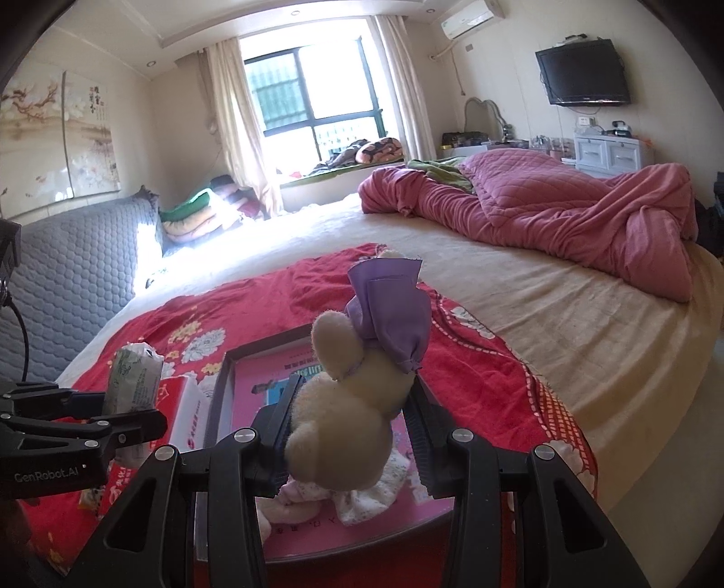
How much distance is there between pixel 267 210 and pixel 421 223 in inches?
81.70

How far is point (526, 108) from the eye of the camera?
66.89 inches

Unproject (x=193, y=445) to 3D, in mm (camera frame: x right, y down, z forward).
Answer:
(-153, 127, 208)

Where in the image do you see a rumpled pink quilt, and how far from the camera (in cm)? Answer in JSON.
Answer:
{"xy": [565, 217], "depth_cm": 43.2}

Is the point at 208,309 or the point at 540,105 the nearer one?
the point at 208,309

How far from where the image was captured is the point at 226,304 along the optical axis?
0.64m

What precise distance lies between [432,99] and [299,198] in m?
1.99

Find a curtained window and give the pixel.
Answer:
[316,95]

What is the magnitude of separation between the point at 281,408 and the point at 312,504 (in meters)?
0.14

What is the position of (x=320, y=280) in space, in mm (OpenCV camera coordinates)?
(-77, -63, 587)

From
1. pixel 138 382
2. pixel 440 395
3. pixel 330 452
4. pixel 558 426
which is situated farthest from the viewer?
pixel 440 395

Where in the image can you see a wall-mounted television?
(583, 73)

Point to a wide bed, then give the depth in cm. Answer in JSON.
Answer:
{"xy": [520, 317], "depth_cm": 33.8}

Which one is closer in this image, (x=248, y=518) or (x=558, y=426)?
(x=248, y=518)

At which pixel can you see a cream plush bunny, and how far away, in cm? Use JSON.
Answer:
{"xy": [348, 407], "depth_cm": 8.5}

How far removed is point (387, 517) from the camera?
0.17 metres

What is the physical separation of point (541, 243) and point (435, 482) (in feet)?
1.90

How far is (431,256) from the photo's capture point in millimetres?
615

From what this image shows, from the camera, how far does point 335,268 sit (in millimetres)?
663

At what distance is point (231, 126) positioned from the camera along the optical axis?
2.11m

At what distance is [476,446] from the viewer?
69 mm

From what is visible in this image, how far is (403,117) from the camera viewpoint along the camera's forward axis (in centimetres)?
248.8
